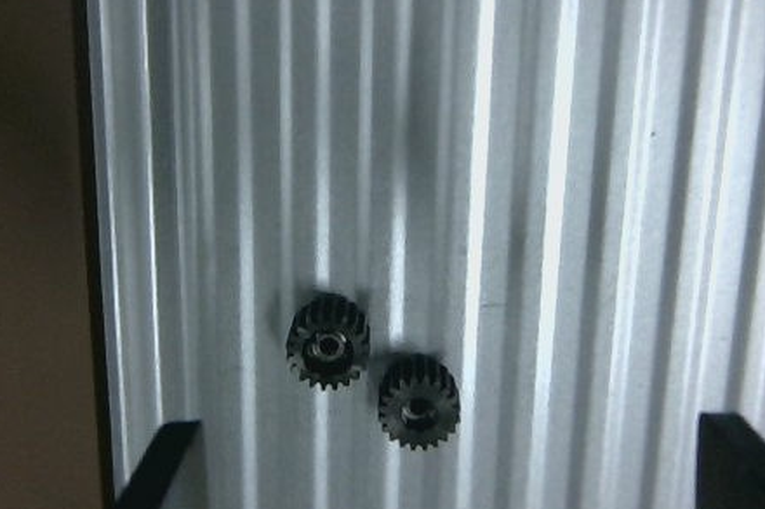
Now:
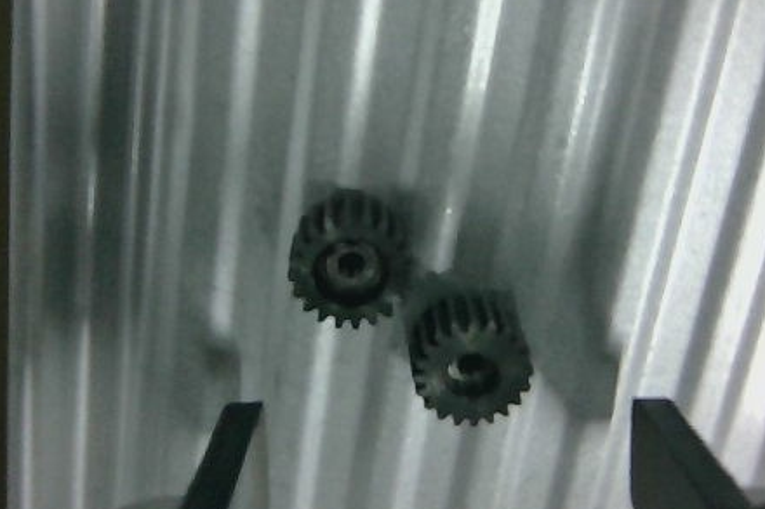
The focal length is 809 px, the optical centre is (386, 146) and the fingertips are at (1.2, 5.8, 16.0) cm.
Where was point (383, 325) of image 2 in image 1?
[356, 385]
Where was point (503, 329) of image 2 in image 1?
[434, 380]
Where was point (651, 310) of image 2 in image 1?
[544, 357]
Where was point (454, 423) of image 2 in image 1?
[411, 449]
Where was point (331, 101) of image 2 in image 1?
[305, 238]
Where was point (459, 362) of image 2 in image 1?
[410, 406]
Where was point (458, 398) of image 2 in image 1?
[411, 431]
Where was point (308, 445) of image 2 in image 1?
[319, 474]
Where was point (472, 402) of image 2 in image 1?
[420, 433]
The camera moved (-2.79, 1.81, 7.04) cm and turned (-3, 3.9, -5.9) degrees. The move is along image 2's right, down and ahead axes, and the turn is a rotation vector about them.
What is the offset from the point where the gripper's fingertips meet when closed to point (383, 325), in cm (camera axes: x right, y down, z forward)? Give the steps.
Same point in image 1: (356, 385)
Lens distortion: small
Without the rotation = (356, 385) rotated by (3, -3.9, 5.9) degrees = (279, 334)
Disparity in x = 279 - 383 = -104 px
Pixels from centre = 279 - 386 = -107 px
Depth = (focal length * move right - pixels from centre * move ahead) / disparity = (809 * (-2.79) - (-107) * 7.04) / (-104) = (-2257.11 - (-753.28)) / (-104) = -1503.83 / (-104) = 14.5 cm
Right of the camera = (x - centre x) * depth / focal length = (383 - 386) * 14.5 / 809 = -0.1 cm
Down from the camera = (y - centre y) * depth / focal length = (325 - 146) * 14.5 / 809 = 3.2 cm
From the fingertips = (right, down, depth) - fingertips = (-0.1, 3.2, 14.5) - (1.2, 5.8, 16.0) = (-1.3, -2.6, -1.5) cm
If I closed now, would that point be between the fingertips? no
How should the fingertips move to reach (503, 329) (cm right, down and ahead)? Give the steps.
Same point in image 1: (434, 380)
Lens distortion: small
Without the rotation = (434, 380) rotated by (3, -3.9, 5.9) degrees = (357, 335)
Disparity in x = 357 - 503 = -146 px
Pixels from centre = 357 - 386 = -29 px
Depth = (focal length * move right - pixels from centre * move ahead) / disparity = (809 * (-2.79) - (-29) * 7.04) / (-146) = (-2257.11 - (-204.16)) / (-146) = -2052.95 / (-146) = 14.1 cm
Right of the camera = (x - centre x) * depth / focal length = (503 - 386) * 14.1 / 809 = 2.0 cm
Down from the camera = (y - centre y) * depth / focal length = (329 - 146) * 14.1 / 809 = 3.2 cm
From the fingertips = (right, down, depth) - fingertips = (2.0, 3.2, 14.1) - (1.2, 5.8, 16.0) = (0.8, -2.6, -1.9) cm
If I closed now, would that point be between the fingertips? no
